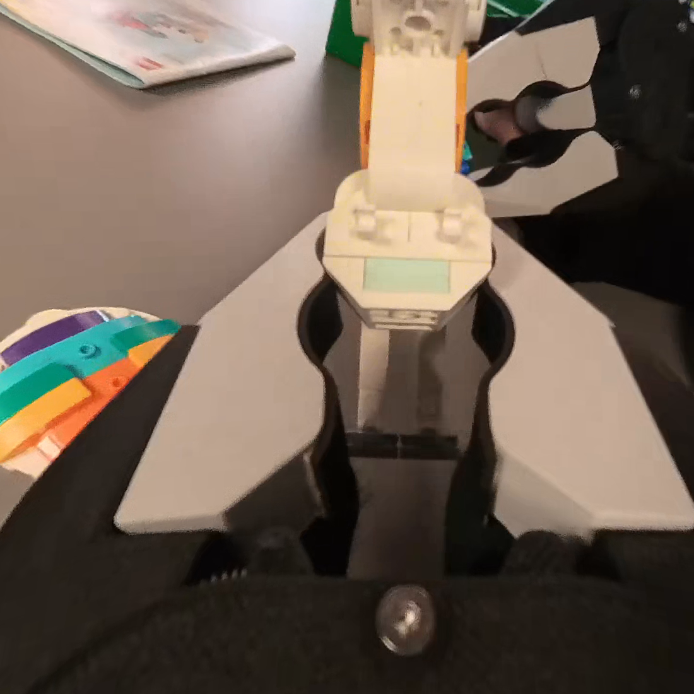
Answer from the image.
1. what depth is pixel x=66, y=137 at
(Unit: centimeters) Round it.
25
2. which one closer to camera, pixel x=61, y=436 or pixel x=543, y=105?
pixel x=61, y=436
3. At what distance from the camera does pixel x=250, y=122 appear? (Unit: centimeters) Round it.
32
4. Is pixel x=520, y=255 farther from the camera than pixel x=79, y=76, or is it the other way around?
pixel x=79, y=76
